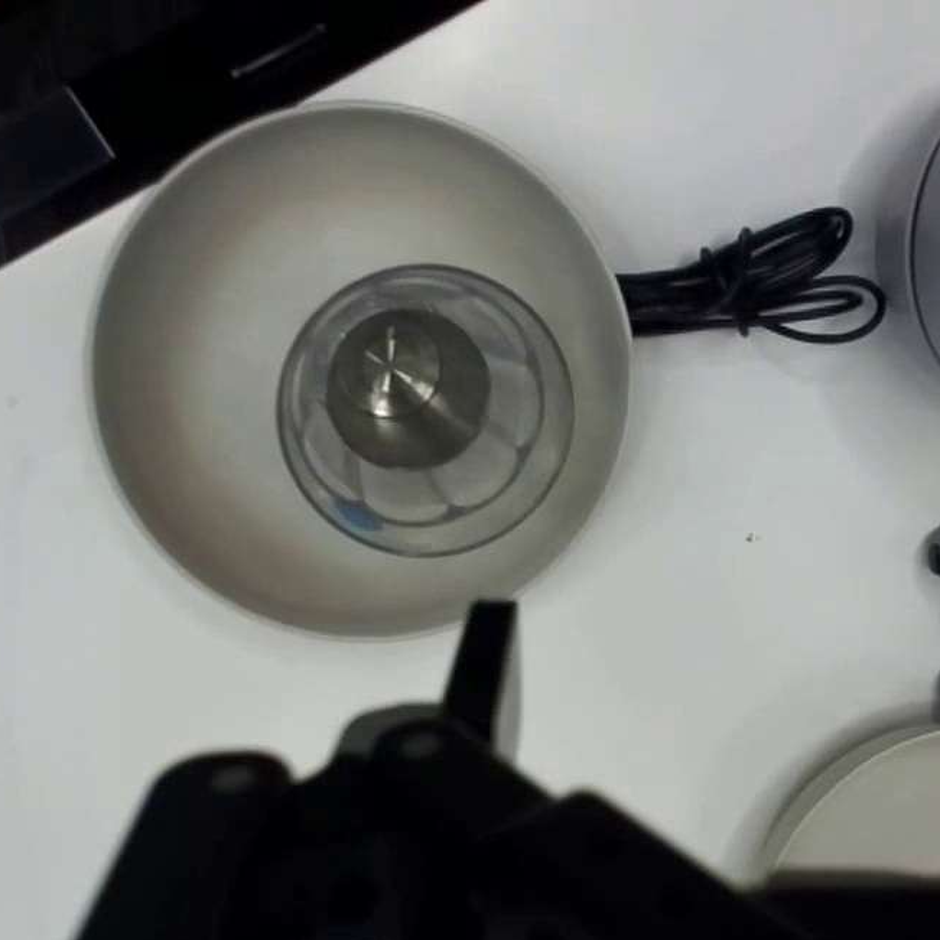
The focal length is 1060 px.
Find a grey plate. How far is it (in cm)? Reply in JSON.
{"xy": [186, 374], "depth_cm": 44.9}
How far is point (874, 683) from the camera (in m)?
0.611
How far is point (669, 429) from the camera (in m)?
0.532
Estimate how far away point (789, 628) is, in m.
0.584
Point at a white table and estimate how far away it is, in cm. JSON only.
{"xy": [677, 490], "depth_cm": 54.2}
